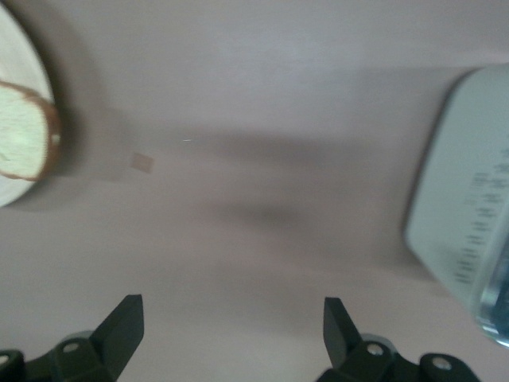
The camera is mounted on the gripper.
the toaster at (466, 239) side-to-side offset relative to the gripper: right 20.7 cm
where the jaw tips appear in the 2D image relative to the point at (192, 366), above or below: above
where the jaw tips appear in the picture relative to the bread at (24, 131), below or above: below
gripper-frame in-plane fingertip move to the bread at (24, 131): left 29.9 cm; up 11.2 cm
